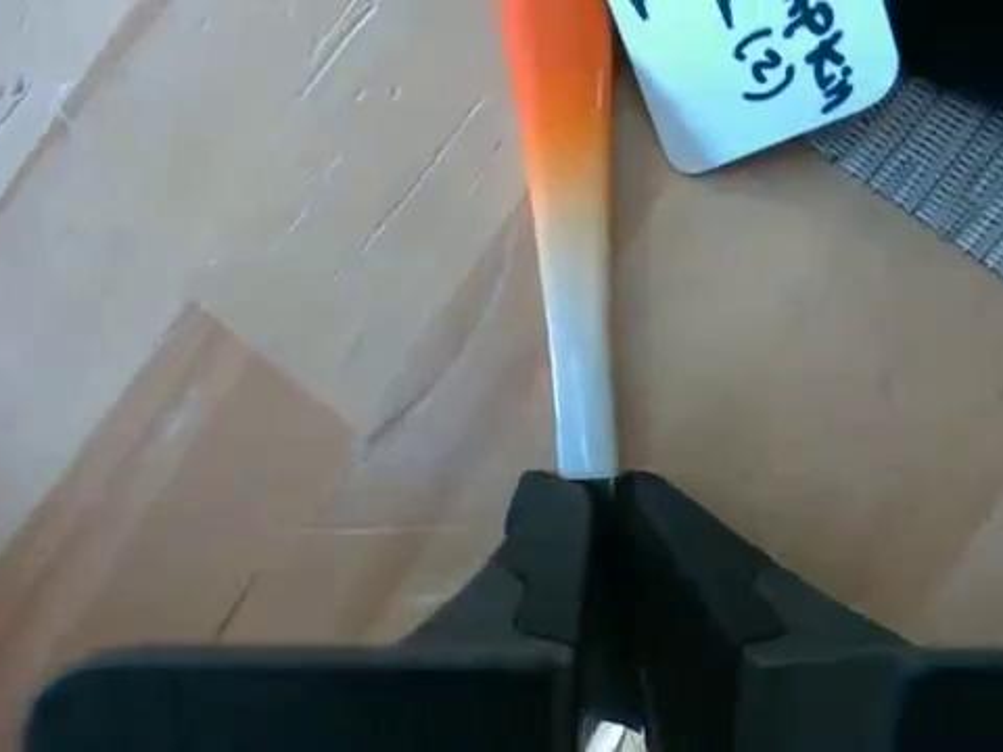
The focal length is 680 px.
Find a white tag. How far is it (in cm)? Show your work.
Pixel: (759, 69)
Edges: (642, 86), (891, 86)
Span in pixels = 891 - 642 = 249 px
True span ≈ 3.4 cm
Distance = focal length * true span / span in pixels = 680 * 3.4 / 249 = 9.3 cm
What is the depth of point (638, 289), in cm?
10.7
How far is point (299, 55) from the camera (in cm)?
12.0
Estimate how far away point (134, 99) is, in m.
0.126
